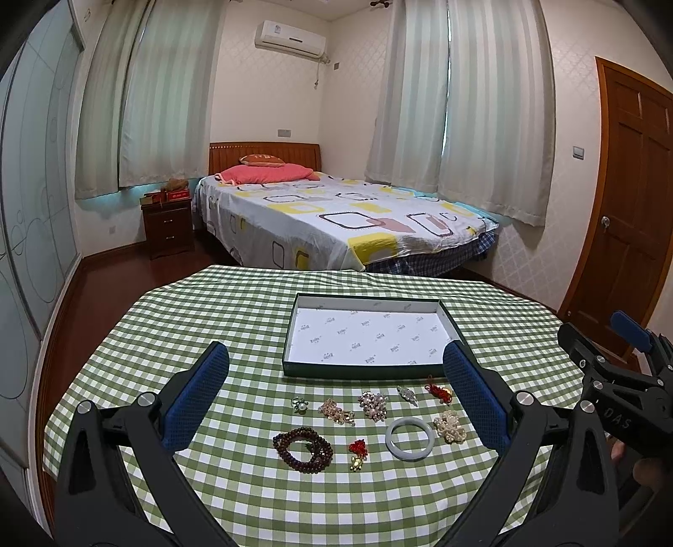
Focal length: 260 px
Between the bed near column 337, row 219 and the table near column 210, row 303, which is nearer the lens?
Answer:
table
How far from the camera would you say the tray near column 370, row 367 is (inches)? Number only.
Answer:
14.9
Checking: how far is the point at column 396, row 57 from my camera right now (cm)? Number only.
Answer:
172.7
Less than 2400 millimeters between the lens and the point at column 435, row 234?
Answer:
yes
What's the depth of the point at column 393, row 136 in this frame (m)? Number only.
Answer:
2.083
